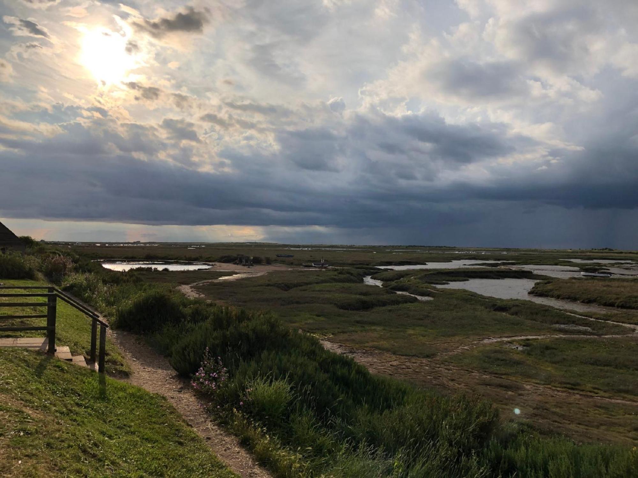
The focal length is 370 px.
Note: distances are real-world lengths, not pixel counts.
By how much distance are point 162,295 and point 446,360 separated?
15379mm

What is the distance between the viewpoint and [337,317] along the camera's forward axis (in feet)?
97.1

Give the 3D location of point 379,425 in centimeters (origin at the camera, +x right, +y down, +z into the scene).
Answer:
(143, 442, 877)

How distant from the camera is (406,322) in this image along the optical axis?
95.6 feet

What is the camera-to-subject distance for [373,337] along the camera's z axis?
23.9 metres

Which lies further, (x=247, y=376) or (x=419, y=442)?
(x=247, y=376)

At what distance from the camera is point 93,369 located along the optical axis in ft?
34.8

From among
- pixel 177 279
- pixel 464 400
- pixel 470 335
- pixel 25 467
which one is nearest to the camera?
pixel 25 467

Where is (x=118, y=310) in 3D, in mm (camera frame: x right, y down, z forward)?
(-10616, 3786, 19531)

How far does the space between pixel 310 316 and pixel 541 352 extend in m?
15.7

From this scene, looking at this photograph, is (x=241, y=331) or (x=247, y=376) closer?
(x=247, y=376)

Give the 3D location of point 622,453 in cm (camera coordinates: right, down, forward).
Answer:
(683, 485, 833)

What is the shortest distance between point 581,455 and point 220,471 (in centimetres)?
812

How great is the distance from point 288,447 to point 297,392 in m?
2.19

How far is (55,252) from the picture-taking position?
44875 millimetres

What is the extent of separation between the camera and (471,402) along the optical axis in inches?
399

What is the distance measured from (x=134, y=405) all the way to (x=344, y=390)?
6039 millimetres

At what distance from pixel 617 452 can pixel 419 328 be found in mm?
18792

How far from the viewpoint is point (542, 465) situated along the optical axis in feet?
26.9

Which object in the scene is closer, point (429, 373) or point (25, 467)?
point (25, 467)

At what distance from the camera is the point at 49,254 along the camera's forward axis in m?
40.6

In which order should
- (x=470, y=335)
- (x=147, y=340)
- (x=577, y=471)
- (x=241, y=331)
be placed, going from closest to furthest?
(x=577, y=471)
(x=241, y=331)
(x=147, y=340)
(x=470, y=335)

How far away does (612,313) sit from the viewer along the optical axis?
34156mm
